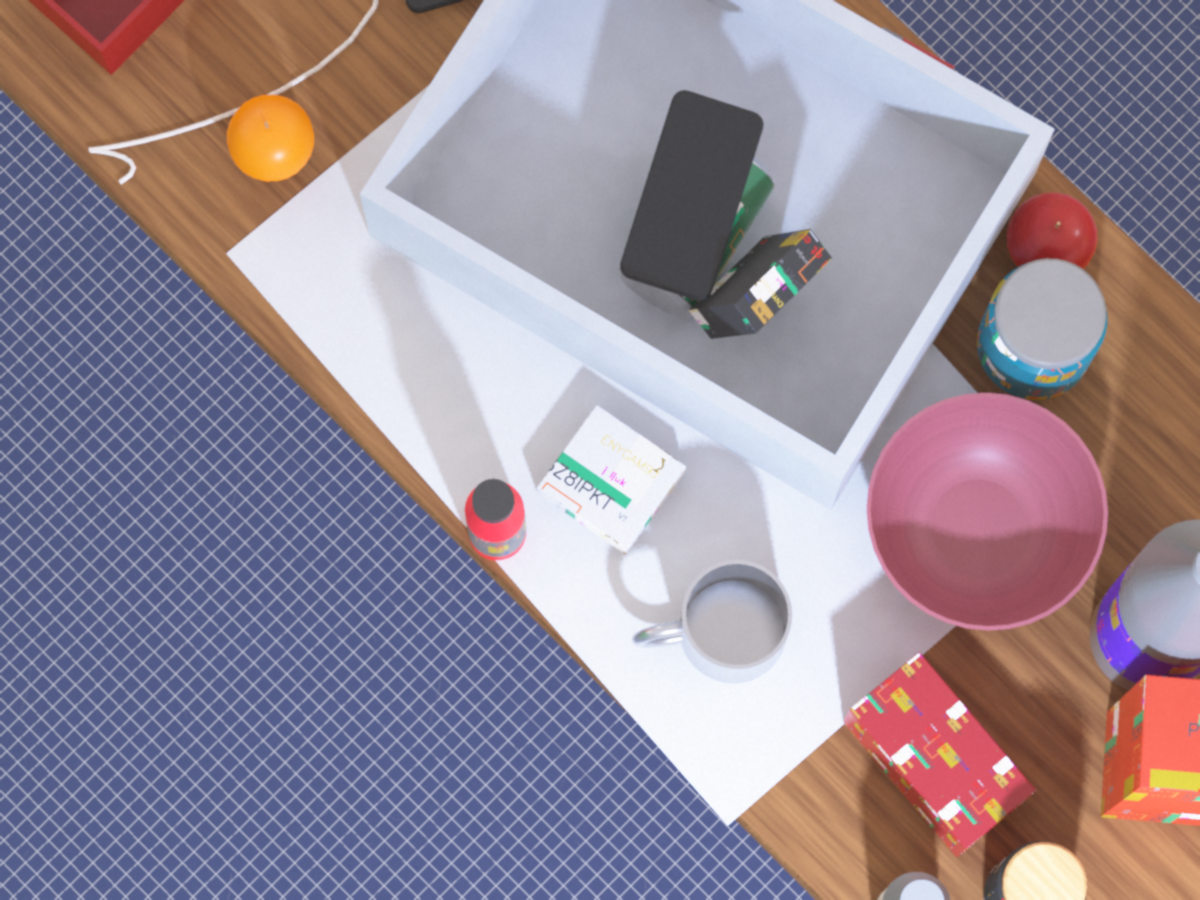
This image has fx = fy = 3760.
How far from the camera would you say pixel (x=760, y=590) is (feet)? Digits only. 9
How much distance separates the camera from the bowl at (x=987, y=511) (feet)? Digits only. 9
Tell me how far into the scene the box at (x=938, y=754) sits, measured from the camera. [feet] Digits only. 9
Which of the bottle at (x=495, y=519) and pixel (x=288, y=837) is the camera farther from? pixel (x=288, y=837)
In this picture, how far from the camera is the phone at (x=691, y=195) (feet)? Digits only. 9
how far between the bottle at (x=495, y=519) and the box at (x=938, y=754)
[feet] Digits only. 1
